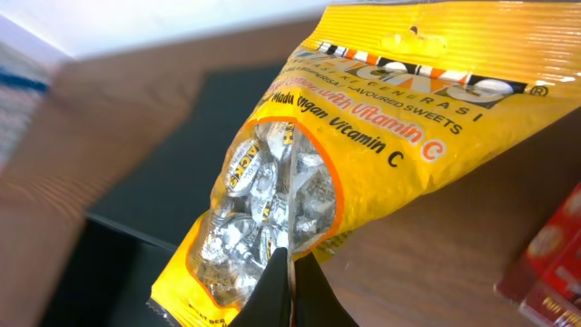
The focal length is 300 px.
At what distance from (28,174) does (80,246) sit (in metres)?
0.478

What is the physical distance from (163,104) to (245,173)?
0.405 metres

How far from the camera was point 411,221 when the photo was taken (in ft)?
0.747

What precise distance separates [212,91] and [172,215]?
0.701ft

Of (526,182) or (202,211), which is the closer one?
(526,182)

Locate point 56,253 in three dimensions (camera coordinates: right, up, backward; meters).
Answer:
(-0.370, -0.147, -0.467)

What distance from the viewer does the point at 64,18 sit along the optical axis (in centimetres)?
63.3

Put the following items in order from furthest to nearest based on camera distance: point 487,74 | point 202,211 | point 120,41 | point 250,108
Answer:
point 120,41 > point 250,108 > point 202,211 > point 487,74

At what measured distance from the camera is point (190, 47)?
493mm

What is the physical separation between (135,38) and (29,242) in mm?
429

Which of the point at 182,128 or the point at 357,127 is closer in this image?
the point at 357,127

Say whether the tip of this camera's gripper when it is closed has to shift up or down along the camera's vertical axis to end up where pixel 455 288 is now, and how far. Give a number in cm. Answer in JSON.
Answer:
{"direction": "down", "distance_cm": 5.1}

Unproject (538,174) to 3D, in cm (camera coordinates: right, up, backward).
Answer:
(17.1, -0.9, -19.8)

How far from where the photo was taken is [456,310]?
194 mm

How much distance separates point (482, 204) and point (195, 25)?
1.589ft

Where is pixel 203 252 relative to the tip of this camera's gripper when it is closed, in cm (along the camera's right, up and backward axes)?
(-3.3, -0.1, -2.1)

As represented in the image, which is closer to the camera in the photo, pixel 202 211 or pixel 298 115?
pixel 298 115

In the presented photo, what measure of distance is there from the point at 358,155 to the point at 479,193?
0.160 metres

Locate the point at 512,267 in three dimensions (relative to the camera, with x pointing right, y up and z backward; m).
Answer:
(0.144, -0.068, -0.188)

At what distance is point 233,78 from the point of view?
0.402 m

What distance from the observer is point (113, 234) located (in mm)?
340

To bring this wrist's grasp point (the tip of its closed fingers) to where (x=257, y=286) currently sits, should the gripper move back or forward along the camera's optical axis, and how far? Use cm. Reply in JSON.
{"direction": "back", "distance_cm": 2.4}

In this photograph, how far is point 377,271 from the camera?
22.6 centimetres

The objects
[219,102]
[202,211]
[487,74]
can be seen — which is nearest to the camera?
[487,74]

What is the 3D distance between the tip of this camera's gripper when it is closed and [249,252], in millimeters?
17

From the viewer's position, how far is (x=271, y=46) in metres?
0.387

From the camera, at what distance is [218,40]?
458 mm
